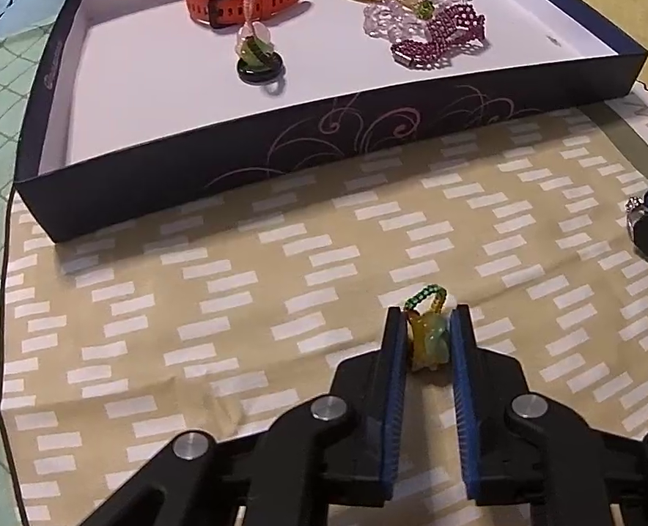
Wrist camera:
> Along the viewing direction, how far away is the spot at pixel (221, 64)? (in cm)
20.6cm
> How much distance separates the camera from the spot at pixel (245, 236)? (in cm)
15.3cm
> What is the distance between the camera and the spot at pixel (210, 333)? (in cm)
13.4cm
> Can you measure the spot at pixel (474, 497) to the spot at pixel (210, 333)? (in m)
0.090m
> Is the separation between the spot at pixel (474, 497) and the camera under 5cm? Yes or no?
no
